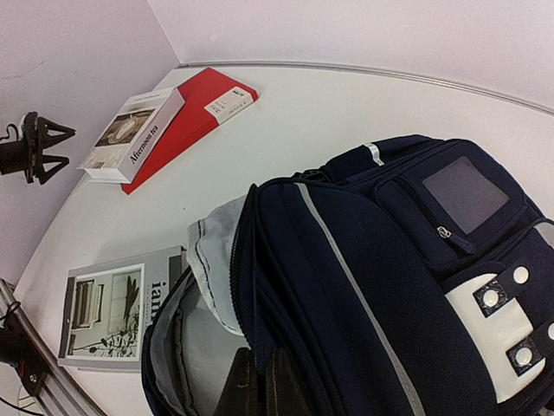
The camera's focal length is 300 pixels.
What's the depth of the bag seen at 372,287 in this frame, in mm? 243
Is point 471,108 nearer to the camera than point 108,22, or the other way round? point 471,108
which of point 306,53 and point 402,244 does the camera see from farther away point 306,53
